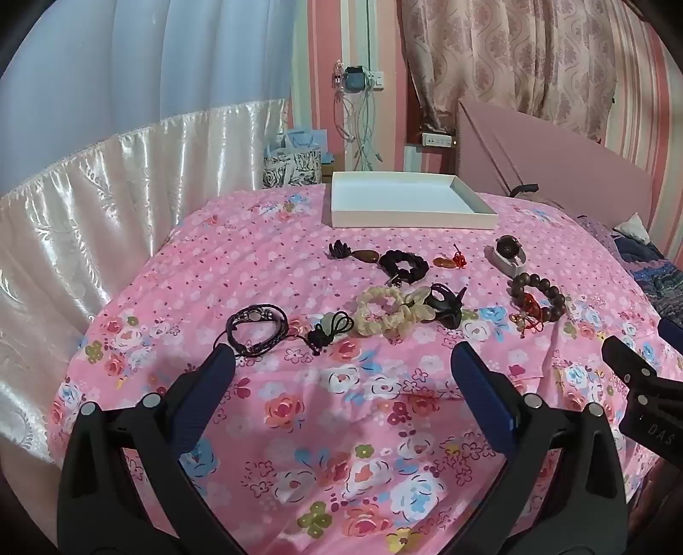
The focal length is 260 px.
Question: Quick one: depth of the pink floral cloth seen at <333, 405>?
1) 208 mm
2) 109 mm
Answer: 1)

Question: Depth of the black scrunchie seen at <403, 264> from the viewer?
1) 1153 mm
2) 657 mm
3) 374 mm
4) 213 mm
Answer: 3)

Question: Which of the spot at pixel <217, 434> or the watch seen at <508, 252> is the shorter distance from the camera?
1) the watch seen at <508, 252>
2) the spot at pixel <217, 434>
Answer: 2)

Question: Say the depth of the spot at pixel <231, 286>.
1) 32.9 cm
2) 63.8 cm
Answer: 1)

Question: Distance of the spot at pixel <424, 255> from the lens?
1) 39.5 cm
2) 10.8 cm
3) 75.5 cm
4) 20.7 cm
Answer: 1)

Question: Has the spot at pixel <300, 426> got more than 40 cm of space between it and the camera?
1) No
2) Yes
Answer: 1)

